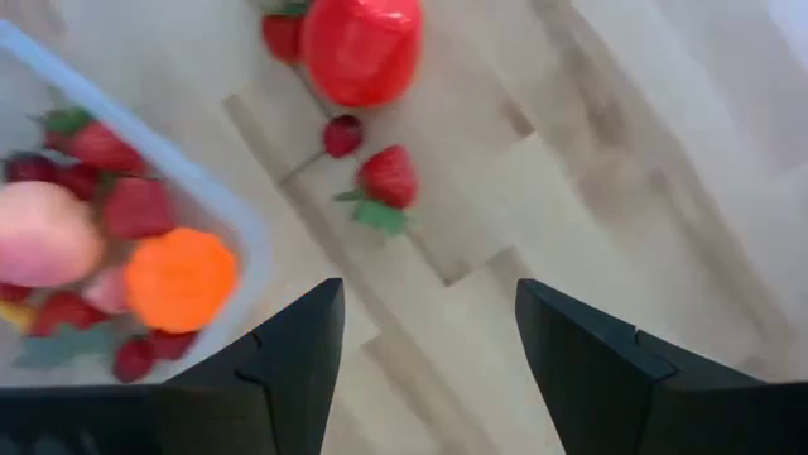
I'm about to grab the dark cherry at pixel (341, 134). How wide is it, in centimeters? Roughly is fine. 2 centimeters
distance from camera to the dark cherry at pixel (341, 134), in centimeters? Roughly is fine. 21 centimeters
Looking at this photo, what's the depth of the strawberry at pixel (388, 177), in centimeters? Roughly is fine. 20 centimeters
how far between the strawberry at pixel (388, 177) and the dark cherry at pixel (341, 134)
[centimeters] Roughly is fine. 3 centimeters
